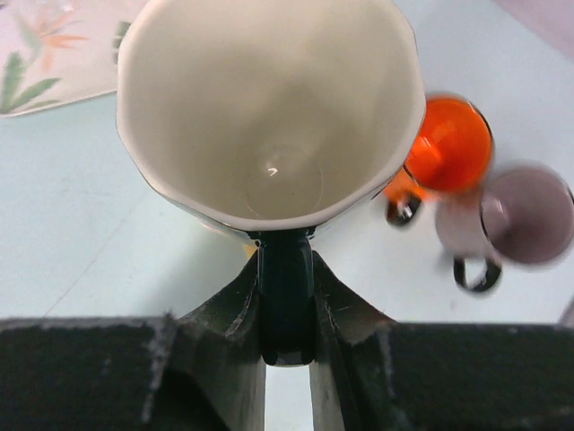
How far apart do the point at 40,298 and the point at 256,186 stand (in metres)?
0.302

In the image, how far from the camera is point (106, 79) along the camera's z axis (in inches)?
14.35

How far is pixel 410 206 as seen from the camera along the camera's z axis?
12.19 inches

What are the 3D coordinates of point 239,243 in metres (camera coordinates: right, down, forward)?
(-0.052, 0.027, 0.357)

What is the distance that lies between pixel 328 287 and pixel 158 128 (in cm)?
6.6

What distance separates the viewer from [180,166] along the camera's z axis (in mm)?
108

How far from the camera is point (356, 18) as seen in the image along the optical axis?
103 millimetres

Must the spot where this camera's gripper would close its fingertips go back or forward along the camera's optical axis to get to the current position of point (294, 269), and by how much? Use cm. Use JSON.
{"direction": "back", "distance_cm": 5.0}

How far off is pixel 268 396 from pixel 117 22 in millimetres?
418

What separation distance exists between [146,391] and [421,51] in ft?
1.473

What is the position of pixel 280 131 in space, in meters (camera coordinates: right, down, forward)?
(-0.005, -0.039, 0.159)

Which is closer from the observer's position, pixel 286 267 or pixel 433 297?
pixel 286 267

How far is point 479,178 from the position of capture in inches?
11.88

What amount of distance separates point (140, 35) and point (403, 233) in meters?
0.328

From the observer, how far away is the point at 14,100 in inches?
14.00

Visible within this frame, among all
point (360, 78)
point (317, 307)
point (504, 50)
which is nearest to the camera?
point (317, 307)

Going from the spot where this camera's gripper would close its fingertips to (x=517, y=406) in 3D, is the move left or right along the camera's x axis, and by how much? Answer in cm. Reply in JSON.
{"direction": "right", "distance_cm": 2.0}

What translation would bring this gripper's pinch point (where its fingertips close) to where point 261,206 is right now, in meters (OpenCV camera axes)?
(-0.013, -0.022, 0.016)

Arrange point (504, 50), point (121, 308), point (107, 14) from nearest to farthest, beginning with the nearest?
point (121, 308) → point (107, 14) → point (504, 50)

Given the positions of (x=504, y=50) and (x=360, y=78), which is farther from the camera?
(x=504, y=50)

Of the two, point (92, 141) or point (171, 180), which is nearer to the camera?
point (171, 180)

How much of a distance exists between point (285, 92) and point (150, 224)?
0.868 feet

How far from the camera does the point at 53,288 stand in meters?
0.341

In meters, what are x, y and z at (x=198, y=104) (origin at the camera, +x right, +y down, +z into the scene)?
(-0.031, -0.038, 0.119)

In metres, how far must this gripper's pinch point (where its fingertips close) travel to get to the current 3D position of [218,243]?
0.219

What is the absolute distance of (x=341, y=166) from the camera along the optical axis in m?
0.148

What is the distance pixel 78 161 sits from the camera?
357mm
